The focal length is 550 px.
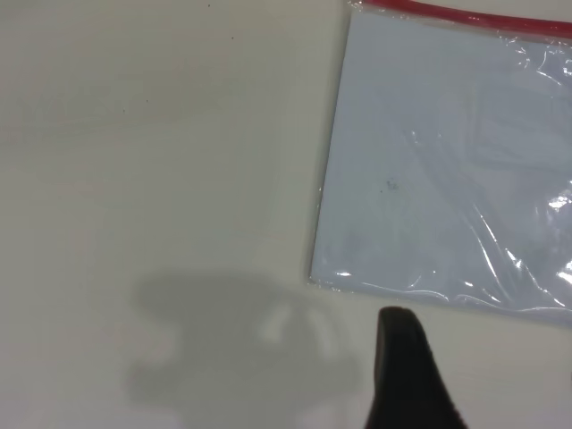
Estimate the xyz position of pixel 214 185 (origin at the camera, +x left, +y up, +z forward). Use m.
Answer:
(0.058, 0.027, 0.410)

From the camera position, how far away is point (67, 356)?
1.239 ft

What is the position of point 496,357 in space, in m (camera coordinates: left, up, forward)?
(-0.150, -0.100, 0.405)

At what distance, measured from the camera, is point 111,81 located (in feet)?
1.371

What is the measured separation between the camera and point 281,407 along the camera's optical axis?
1.263ft

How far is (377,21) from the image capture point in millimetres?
446

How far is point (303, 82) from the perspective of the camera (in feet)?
1.417

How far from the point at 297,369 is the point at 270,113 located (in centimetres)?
19.3

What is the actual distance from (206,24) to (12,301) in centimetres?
25.0

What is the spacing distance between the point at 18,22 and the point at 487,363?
1.428 feet

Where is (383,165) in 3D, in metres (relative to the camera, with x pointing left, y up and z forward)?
(-0.071, 0.043, 0.424)

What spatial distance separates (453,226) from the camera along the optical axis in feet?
1.377

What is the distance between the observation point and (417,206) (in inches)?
16.55

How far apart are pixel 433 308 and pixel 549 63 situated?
22.3 cm

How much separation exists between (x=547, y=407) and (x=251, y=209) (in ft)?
0.853

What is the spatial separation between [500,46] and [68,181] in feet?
1.164

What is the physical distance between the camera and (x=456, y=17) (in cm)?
45.2

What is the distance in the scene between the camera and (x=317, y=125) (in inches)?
16.77
